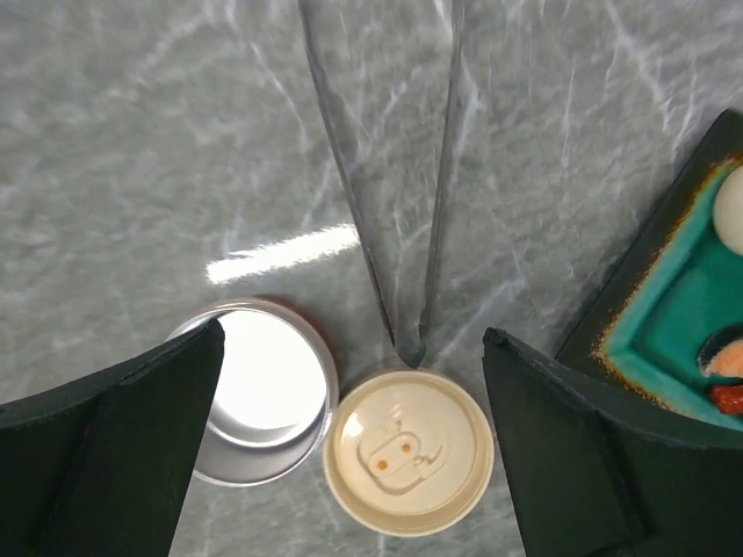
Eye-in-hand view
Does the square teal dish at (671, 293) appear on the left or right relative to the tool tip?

right

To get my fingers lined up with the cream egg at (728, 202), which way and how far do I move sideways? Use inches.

right by 9.0

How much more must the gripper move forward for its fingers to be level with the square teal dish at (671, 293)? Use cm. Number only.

11.3

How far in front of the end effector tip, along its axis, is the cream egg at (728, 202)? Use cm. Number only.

14.0

